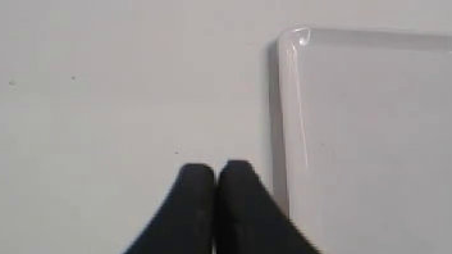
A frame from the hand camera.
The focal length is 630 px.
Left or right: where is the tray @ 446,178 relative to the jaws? Right, that's it.
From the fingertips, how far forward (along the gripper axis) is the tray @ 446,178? Approx. 9.2 inches.
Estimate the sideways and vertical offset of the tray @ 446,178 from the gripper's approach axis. Move the gripper 5.5 inches right and 5.0 inches down.
